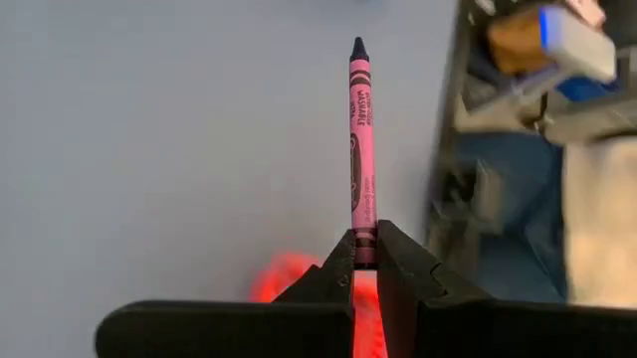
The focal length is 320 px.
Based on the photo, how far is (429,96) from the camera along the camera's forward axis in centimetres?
32.1

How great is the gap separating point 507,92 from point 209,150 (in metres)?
0.944

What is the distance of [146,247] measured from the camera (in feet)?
0.620

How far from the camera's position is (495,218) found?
10.43 inches

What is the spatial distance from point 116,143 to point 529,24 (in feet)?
2.932

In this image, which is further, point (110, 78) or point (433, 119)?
point (433, 119)

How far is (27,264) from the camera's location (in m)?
0.162

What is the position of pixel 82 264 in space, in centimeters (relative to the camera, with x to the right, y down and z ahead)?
(-13.0, 4.4, 17.3)

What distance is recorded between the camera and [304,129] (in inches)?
9.77

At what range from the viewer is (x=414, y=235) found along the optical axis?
29.3 centimetres

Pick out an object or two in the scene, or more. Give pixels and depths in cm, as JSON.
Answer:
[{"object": "pink crayon", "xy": [359, 149], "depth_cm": 10.3}]

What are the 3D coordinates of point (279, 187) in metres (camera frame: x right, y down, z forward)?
(-0.030, 0.004, 0.233)

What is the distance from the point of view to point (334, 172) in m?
0.258

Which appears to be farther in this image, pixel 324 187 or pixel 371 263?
pixel 324 187

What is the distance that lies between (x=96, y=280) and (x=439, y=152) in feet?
0.962

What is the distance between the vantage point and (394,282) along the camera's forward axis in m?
0.069

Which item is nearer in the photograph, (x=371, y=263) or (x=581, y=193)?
(x=371, y=263)

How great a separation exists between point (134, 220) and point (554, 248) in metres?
0.608
